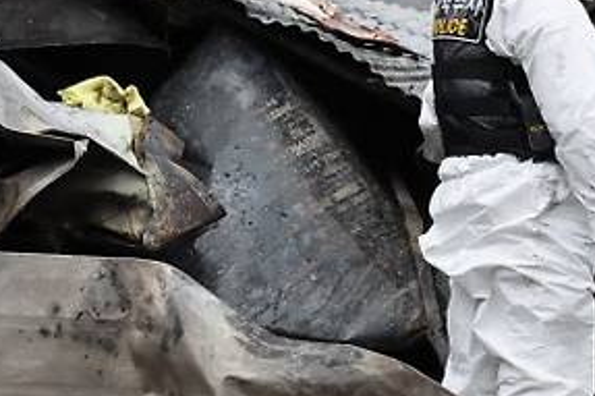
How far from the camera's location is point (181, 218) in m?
4.64

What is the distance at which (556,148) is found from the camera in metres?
4.70

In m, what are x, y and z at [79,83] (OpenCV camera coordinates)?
(-0.64, -0.34, 5.30)

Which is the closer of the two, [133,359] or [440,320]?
[133,359]

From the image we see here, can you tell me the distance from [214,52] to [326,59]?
1.27ft

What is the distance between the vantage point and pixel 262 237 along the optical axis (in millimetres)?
5226

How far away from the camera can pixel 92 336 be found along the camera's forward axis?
2218 millimetres

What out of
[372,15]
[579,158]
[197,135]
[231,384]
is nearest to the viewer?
[231,384]

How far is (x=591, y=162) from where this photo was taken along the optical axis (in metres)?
4.63

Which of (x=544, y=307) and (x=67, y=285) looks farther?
(x=544, y=307)

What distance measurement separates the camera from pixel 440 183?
16.8 ft

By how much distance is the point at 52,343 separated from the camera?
223 cm

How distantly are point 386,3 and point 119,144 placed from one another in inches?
115

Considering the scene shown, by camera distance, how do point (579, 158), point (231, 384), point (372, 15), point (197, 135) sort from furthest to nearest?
point (372, 15), point (197, 135), point (579, 158), point (231, 384)

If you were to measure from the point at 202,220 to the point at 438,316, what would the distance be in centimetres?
87

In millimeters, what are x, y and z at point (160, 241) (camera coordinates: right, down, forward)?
(-347, 111, 4548)

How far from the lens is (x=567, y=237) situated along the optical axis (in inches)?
189

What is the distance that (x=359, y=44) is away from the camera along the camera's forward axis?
224 inches

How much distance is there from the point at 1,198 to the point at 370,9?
3.10 m

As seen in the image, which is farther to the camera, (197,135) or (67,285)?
(197,135)

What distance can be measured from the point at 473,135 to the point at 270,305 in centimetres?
78

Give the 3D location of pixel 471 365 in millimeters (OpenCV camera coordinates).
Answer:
(481, 464, 4887)

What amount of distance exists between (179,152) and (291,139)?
0.34 m
